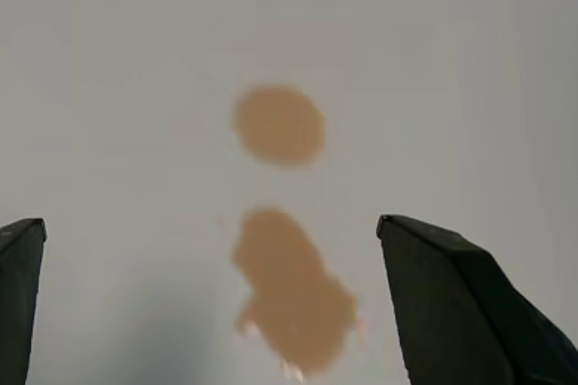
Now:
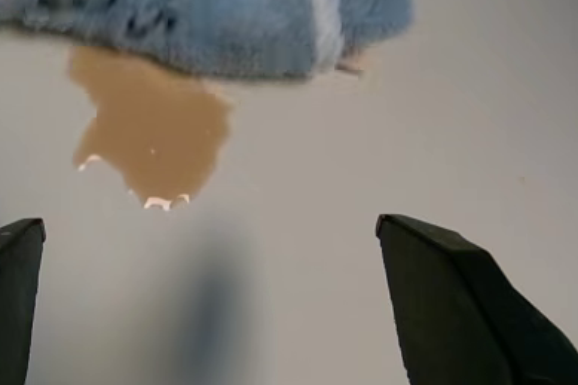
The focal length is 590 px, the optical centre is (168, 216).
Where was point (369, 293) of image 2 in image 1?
out of view
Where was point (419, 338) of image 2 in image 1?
on the gripper
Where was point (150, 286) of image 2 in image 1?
out of view
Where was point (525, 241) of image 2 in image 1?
out of view
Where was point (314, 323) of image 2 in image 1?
out of view
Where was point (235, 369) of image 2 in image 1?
out of view
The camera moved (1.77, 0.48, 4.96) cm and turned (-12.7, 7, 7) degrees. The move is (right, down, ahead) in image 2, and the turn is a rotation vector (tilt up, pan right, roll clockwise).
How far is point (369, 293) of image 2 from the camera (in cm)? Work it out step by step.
In image 1: out of view, so can't triangulate
Depth by eye: about 17.9 cm
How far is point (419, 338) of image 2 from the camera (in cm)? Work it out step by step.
In image 1: it moves with the camera, so can't triangulate
Depth by eye: about 10.3 cm
